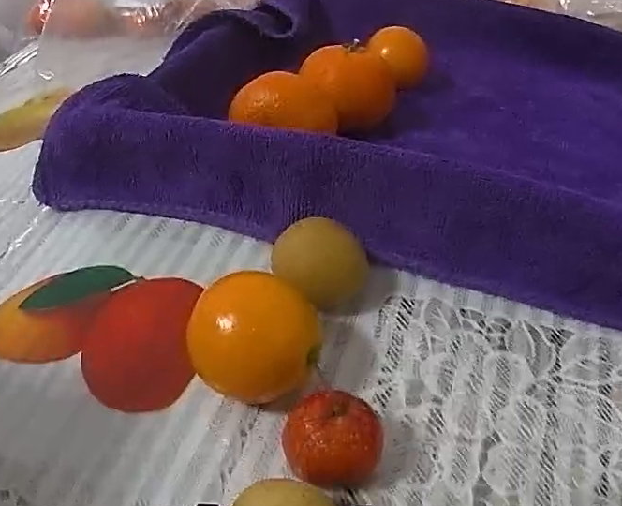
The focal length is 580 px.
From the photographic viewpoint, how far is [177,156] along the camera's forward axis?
0.198 meters

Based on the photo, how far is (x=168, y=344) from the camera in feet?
0.546

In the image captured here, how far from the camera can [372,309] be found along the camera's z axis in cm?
17.4

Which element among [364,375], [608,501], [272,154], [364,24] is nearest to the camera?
[608,501]

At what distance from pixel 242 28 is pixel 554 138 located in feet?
0.519

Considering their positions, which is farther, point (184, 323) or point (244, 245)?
point (244, 245)

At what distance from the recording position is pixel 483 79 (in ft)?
0.967

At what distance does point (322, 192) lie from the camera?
18.2 centimetres

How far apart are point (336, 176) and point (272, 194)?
2.3cm

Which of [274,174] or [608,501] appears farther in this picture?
[274,174]

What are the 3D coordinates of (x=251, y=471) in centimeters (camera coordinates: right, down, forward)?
(-1.5, 5.3, 13.4)

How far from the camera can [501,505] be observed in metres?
0.124

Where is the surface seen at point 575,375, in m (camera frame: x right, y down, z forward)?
(0.077, 0.032, 0.153)

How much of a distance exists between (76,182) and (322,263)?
0.116 metres

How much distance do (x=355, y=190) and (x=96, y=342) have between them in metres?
0.092

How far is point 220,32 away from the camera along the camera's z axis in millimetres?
268

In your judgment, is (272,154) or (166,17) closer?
(272,154)

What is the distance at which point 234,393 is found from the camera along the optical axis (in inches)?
5.47

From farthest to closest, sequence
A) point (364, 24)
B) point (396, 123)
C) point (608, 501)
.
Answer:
point (364, 24) > point (396, 123) > point (608, 501)

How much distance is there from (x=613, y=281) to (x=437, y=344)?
0.058 m

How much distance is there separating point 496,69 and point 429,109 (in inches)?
3.00

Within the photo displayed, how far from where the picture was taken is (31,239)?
0.212 metres

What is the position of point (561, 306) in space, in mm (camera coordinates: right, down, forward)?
(78, 14, 168)
